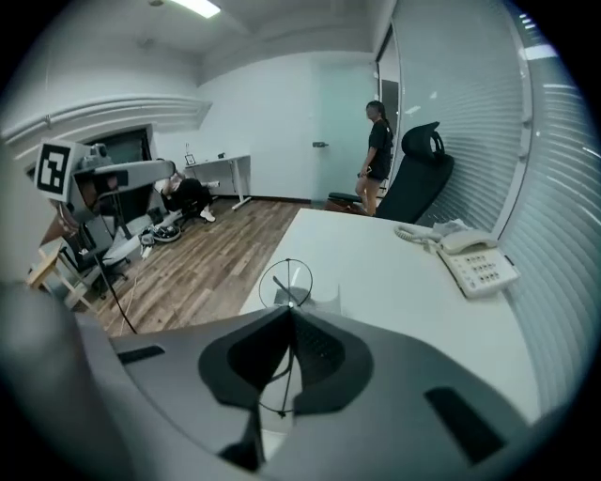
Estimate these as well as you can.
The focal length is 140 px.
**Question:** In terms of depth, which comes first from the camera: pixel column 304, row 212 or pixel column 357, row 137? Use a full sentence.
**Answer:** Between pixel column 304, row 212 and pixel column 357, row 137, the lens is nearest to pixel column 304, row 212.

**Question:** In this image, which is closer: pixel column 182, row 239 or pixel column 218, row 128? Use a full sentence.
**Answer:** Looking at pixel column 182, row 239 and pixel column 218, row 128, the camera sits closer to pixel column 182, row 239.

**Question:** Checking: how far is pixel column 206, row 125 from my camera right now? Use a full sentence.
**Answer:** From the look of it, pixel column 206, row 125 is 2.1 meters from the camera.

**Question:** Is pixel column 403, row 254 less than 0.7 meters out from the lens? Answer yes or no.
**Answer:** Yes.

**Question:** Let me know the depth of pixel column 205, row 178. Use a full sentence.
**Answer:** The camera sees pixel column 205, row 178 at a depth of 2.8 meters.

**Question:** What is the direct line distance between pixel column 182, row 239 and pixel column 304, row 212? Use a full sentence.
**Answer:** Going straight from pixel column 182, row 239 to pixel column 304, row 212 covers 2.1 meters.

**Question:** Estimate the true distance between pixel column 218, row 128 and pixel column 206, row 125. Use a full sentence.
**Answer:** A string stretched from pixel column 218, row 128 to pixel column 206, row 125 would measure 0.3 meters.

